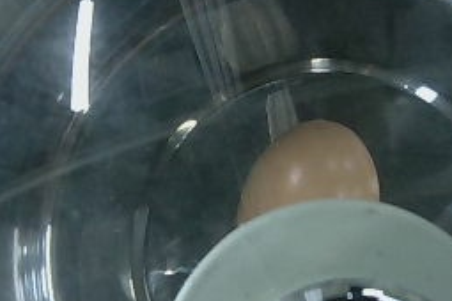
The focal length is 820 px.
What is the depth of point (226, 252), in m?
0.161
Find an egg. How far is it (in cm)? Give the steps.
Position in the image: (318, 163)
Edge pixels: (248, 176), (371, 156)
Apparent size = √((371 − 248)² + (176 − 156)²) = 125 px
Actual size ≈ 4.1 cm
Depth = focal length × actual size / apparent size = 820 × 4.1 / 125 = 26.9 cm
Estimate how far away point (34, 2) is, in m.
0.206
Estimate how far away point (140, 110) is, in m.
0.258
